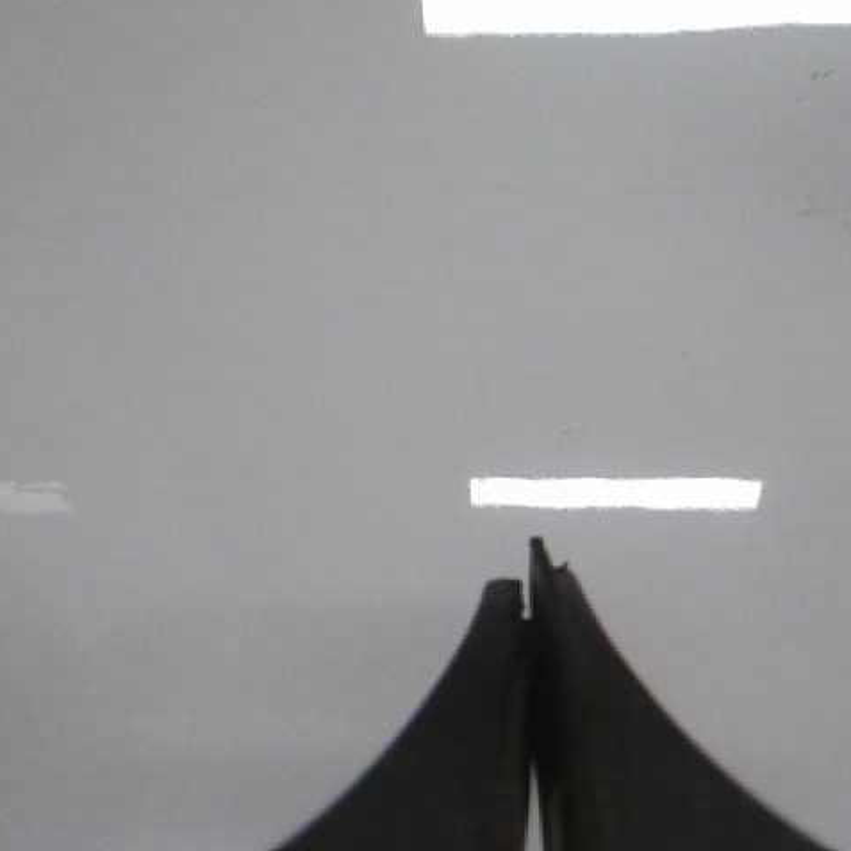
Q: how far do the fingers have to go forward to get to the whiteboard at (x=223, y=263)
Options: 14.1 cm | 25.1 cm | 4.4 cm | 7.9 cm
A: 25.1 cm
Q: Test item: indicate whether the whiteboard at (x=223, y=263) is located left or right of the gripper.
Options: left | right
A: left
